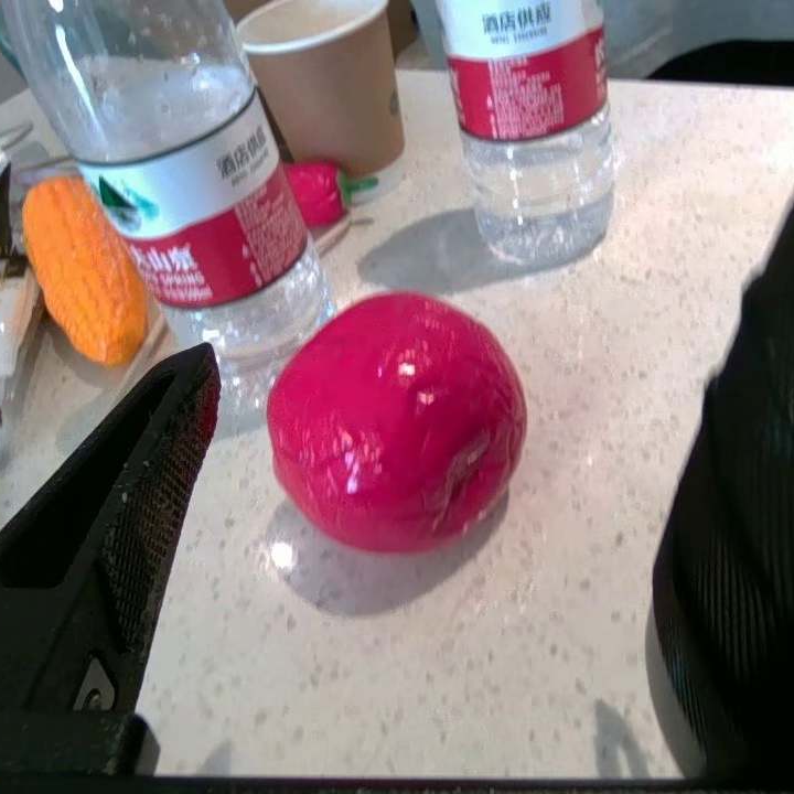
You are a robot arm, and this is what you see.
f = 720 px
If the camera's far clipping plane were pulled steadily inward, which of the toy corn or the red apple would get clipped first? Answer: The toy corn.
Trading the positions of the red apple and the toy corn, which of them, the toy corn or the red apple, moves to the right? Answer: The toy corn.
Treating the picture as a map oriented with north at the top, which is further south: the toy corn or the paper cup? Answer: The toy corn.
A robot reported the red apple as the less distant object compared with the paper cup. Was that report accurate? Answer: Yes.
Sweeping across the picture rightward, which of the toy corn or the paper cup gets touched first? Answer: The toy corn.
